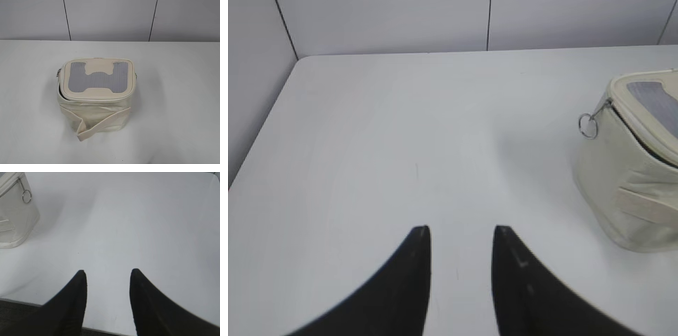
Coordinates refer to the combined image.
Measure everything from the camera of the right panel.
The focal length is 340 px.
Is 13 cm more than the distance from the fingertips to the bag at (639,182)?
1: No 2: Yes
1

